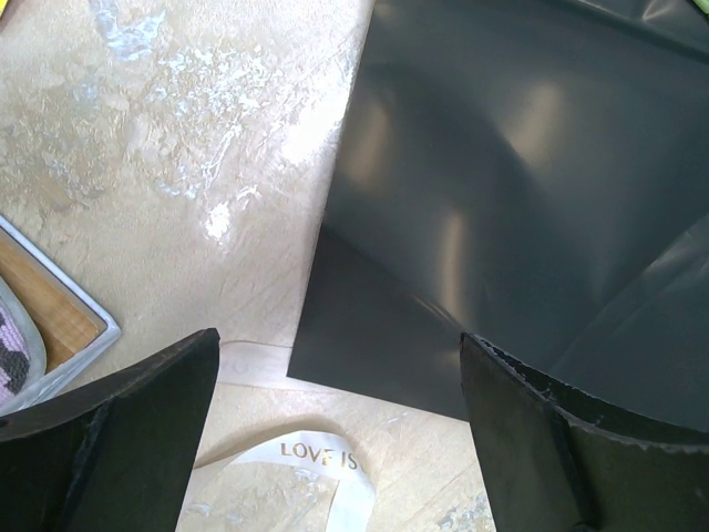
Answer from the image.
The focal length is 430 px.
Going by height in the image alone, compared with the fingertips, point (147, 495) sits lower.
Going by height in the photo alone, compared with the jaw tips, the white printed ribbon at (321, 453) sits lower.
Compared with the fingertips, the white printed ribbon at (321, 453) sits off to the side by 1.5 cm left.
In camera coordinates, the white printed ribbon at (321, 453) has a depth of 25.5 cm.
